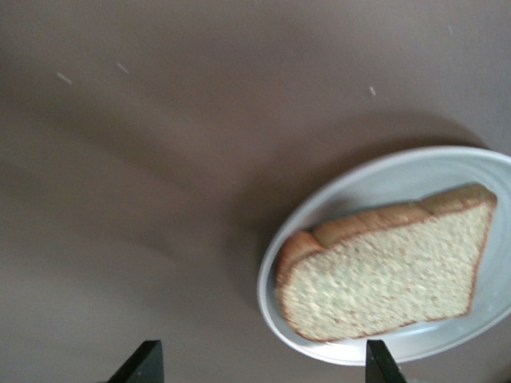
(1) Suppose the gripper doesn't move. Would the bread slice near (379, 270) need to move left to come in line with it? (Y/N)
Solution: Y
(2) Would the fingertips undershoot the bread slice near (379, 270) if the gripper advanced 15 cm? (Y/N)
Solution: N
